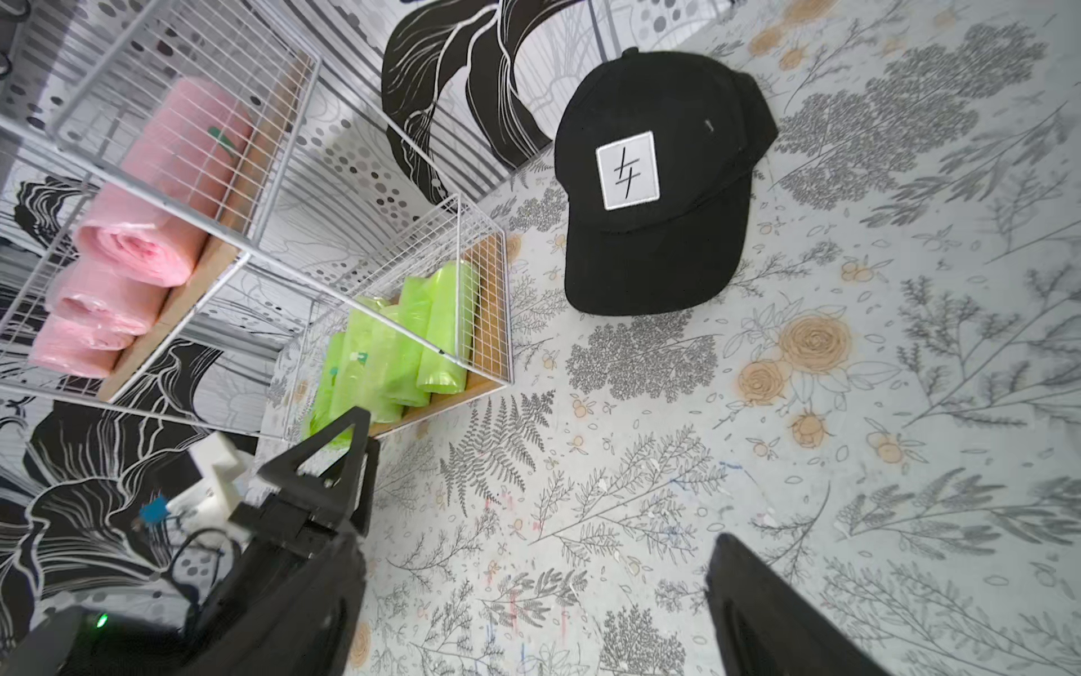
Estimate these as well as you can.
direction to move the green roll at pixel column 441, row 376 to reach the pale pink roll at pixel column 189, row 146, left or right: left
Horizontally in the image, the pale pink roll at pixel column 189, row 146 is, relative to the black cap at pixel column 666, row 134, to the left.
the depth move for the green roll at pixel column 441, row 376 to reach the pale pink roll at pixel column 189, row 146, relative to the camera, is closer
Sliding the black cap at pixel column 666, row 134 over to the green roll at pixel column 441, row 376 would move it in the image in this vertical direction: down.
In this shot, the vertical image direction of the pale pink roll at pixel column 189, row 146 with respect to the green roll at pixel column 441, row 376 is up.
